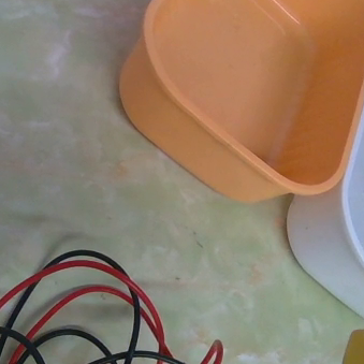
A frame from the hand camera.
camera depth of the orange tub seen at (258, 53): 38.4 centimetres
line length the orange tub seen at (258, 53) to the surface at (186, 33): 7.5 centimetres
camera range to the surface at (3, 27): 26.1 centimetres
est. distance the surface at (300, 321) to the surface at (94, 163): 18.7 centimetres
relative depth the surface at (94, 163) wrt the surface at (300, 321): -5.0 centimetres
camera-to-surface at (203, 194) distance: 30.6 centimetres
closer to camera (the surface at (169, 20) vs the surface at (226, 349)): the surface at (226, 349)
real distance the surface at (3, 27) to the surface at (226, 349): 25.3 centimetres
